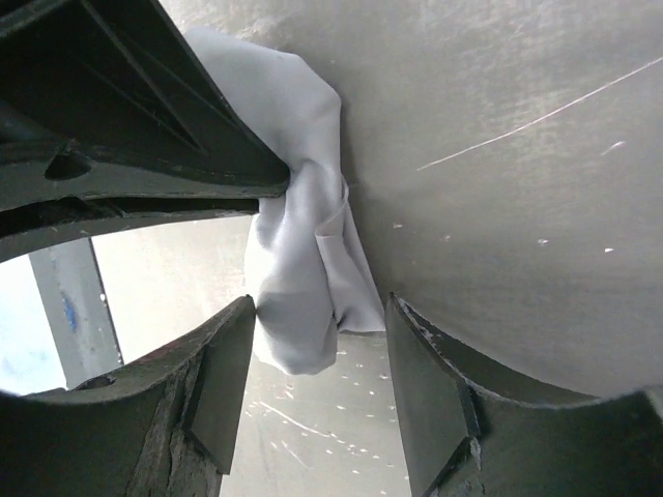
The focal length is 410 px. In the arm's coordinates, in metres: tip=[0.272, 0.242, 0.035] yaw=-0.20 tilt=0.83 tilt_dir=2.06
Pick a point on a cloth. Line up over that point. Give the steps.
Cloth: at (309, 280)
Where the gripper would land: (321, 306)
Error right in the picture: about -0.004 m
Error up in the picture: about 0.010 m
Picture right, in the arm's axes = (cos(yaw), sin(yaw)) = (cos(-0.20), sin(-0.20)) = (0.980, -0.199)
Picture up, in the arm's axes = (-sin(yaw), cos(yaw)) = (0.199, 0.980)
Move = error right * picture right + error up * picture up = -0.004 * (0.980, -0.199) + 0.010 * (0.199, 0.980) = (-0.002, 0.011) m
Target = tip + move = (0.272, 0.242) + (-0.002, 0.011) = (0.270, 0.253) m
Length of the move = sqrt((-0.002)^2 + 0.011^2) = 0.011 m
Lined up already (within 0.02 m)? 0.011 < 0.02, so yes
